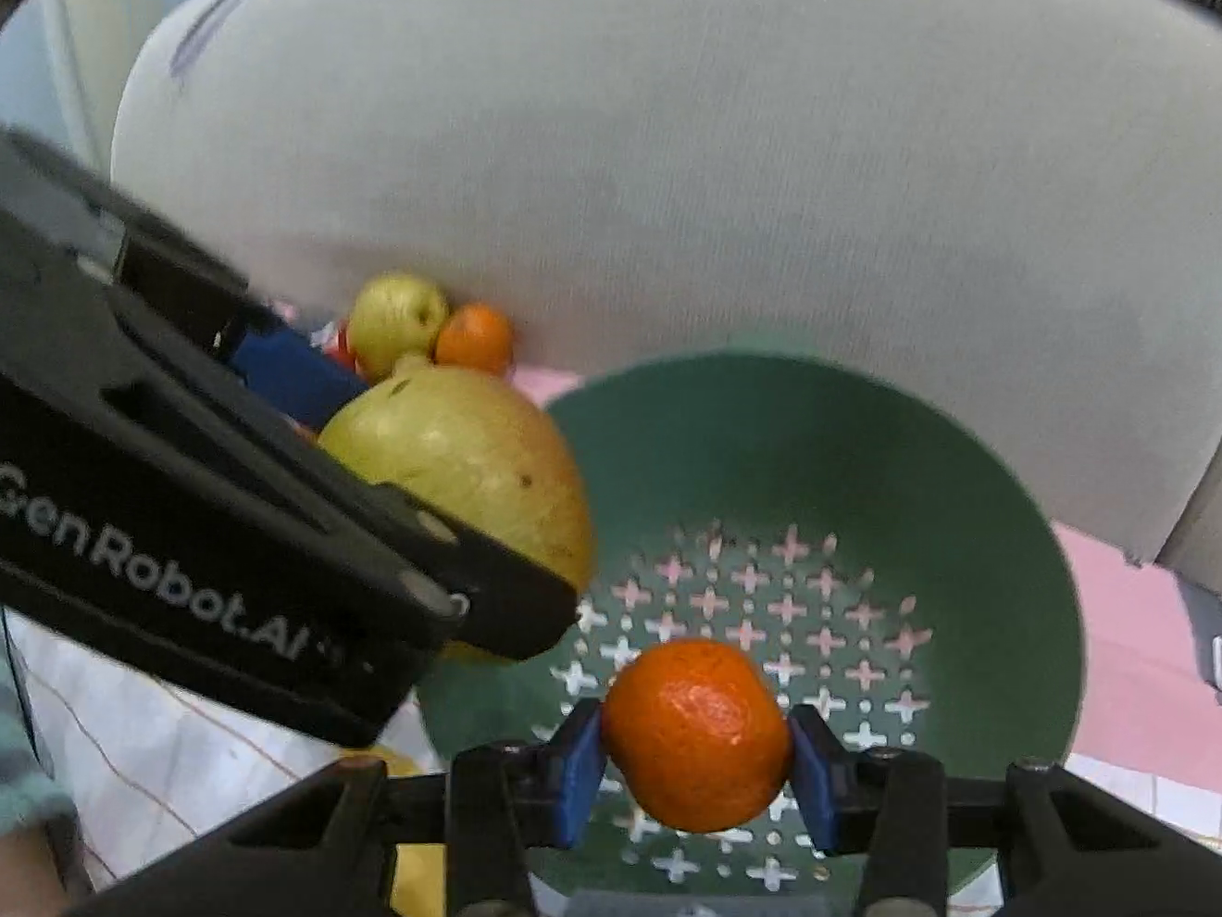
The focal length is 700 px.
(1) If the robot visits the green colander first and then the mandarin at column 696, row 732, which way does it travel between them, left or right?
Solution: left
(2) Comparing closeness to the camera, which of these claims is a mistake: the green colander is nearer or the mandarin at column 696, row 732 is nearer?
Solution: the green colander is nearer
(3) If air were blown at the green colander from the photo's middle outward, which way would the green colander be pushed, right or left?
Solution: right
(4) Which fits the blank to make this true, closer to or farther from: 'the mandarin at column 696, row 732 is ___ the camera than the green colander'?
Solution: closer to
